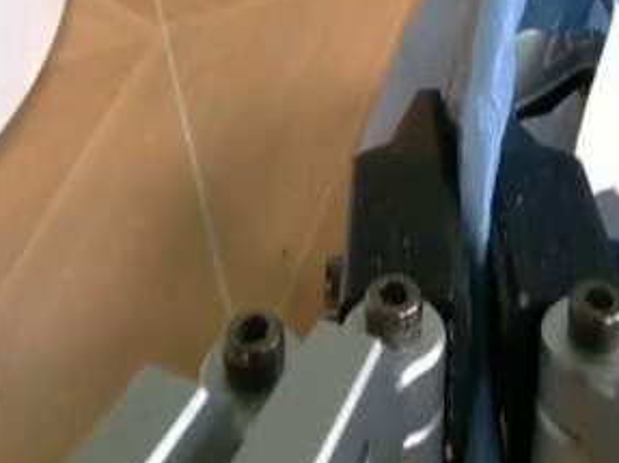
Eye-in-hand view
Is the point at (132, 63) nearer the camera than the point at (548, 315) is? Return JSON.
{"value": false}
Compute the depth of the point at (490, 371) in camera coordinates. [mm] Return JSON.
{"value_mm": 107}
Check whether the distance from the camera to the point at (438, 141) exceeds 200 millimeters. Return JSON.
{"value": false}
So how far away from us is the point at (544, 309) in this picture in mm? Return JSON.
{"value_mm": 90}
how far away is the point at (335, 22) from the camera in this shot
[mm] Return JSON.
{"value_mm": 493}
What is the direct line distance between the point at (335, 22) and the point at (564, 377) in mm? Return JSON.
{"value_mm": 429}
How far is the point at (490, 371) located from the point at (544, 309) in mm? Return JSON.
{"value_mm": 19}
